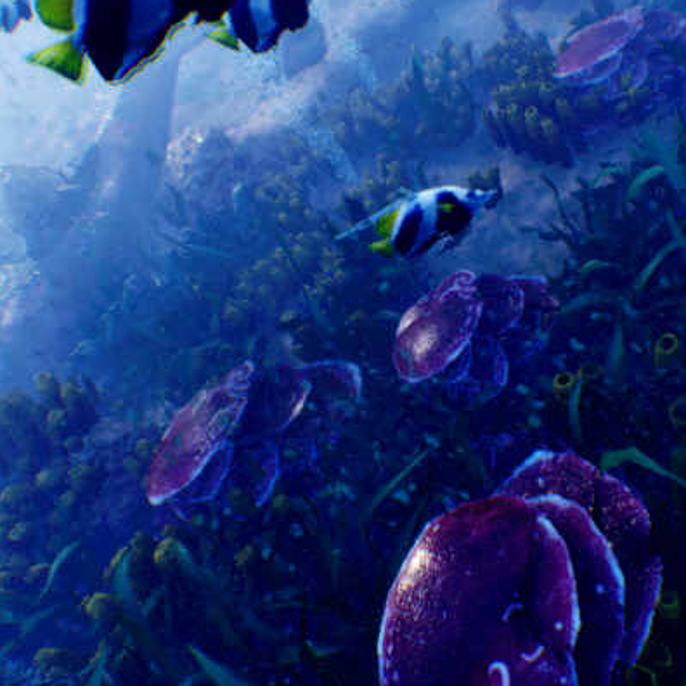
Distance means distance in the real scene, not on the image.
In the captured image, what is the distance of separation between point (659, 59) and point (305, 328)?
4.60 m

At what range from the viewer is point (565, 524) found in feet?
8.49

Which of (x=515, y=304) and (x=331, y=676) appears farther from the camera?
(x=515, y=304)

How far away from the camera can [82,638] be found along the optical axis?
486 cm

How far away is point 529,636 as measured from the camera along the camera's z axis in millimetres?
2185

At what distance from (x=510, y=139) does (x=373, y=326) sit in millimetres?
2726

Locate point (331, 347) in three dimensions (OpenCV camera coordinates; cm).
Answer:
(-8, 2, 595)

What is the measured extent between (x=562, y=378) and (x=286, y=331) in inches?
156

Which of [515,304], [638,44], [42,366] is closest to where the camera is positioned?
[515,304]

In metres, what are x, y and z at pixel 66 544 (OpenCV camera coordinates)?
(-2.02, 1.47, 4.65)

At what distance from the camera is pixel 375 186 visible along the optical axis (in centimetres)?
653

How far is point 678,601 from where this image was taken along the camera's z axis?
7.84 feet

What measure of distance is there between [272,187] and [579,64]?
4.87m

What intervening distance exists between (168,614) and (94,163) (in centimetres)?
937

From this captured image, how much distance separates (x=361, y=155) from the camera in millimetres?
8279

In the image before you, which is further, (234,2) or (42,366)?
(42,366)

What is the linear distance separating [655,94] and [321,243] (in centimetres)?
410

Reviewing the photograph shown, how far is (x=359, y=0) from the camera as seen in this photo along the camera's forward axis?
11896 millimetres

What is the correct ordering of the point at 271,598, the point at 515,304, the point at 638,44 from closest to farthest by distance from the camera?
1. the point at 271,598
2. the point at 515,304
3. the point at 638,44

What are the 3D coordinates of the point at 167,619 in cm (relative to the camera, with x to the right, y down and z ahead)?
(-97, 155, 352)

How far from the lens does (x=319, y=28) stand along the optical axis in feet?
33.9

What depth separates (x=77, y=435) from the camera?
5.74 metres

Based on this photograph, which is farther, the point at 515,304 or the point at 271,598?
the point at 515,304
